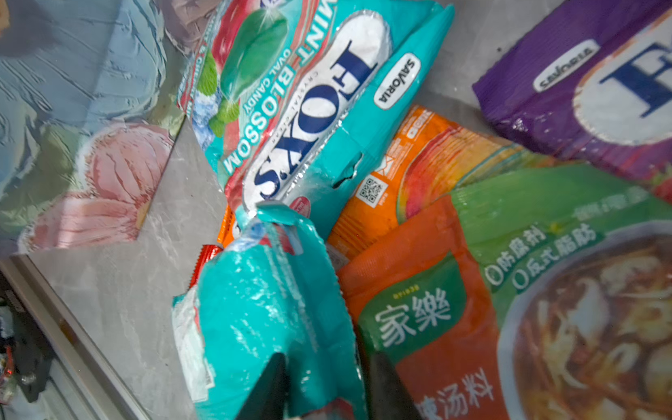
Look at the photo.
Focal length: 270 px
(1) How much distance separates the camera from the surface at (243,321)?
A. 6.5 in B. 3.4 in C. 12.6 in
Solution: B
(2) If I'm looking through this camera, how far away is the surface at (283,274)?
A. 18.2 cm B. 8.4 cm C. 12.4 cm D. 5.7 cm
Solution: B
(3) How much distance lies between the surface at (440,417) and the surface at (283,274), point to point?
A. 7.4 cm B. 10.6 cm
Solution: A
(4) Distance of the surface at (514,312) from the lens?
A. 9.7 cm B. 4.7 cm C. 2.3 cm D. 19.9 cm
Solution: A
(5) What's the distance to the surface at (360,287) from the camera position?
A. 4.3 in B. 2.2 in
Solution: A
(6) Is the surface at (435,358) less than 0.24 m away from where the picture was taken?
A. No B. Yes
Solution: B
